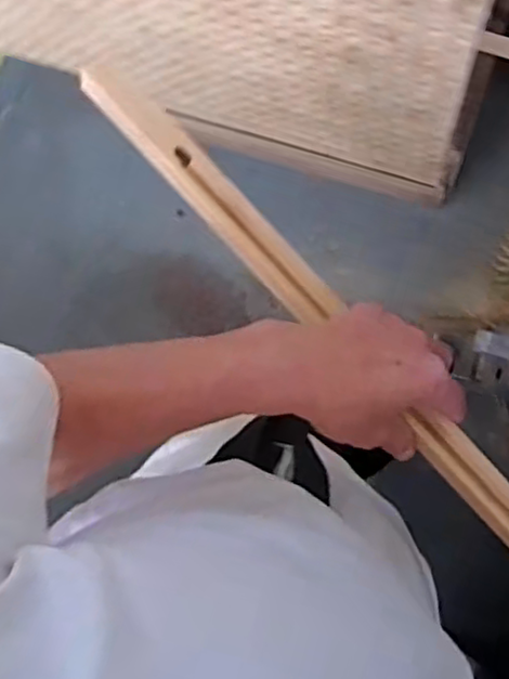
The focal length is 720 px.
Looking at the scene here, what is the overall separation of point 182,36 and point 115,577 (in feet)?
2.222

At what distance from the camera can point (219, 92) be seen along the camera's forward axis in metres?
0.877

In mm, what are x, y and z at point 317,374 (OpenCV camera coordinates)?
(38, 18, 404)

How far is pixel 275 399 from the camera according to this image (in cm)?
40.9

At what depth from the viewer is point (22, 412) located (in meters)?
0.330

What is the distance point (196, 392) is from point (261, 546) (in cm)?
9.4

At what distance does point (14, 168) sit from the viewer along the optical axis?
1790mm

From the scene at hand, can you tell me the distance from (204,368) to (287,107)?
1.868 feet

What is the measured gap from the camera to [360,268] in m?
1.626

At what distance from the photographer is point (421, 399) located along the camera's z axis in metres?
0.430

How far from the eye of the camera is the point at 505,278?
141.5cm

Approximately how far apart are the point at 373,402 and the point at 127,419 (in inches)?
5.32

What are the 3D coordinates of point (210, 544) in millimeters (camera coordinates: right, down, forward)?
(-16, 87, 332)

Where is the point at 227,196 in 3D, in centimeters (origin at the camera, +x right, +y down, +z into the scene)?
(-1.5, -9.8, 48.8)

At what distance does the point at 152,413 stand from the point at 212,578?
131mm

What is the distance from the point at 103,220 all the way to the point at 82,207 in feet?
0.208

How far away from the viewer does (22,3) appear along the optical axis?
2.874 ft

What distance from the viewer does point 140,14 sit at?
779 mm
